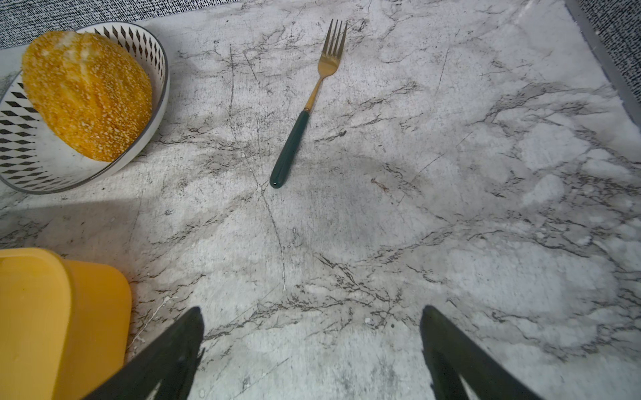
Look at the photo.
If this photo were cropped to just its right half, would most of the patterned plate near x=47, y=164 survive the crop?
Answer: no
Does hugging the left side of the frame give less or more clearance from the patterned plate near x=47, y=164 than hugging the right side?
Answer: less
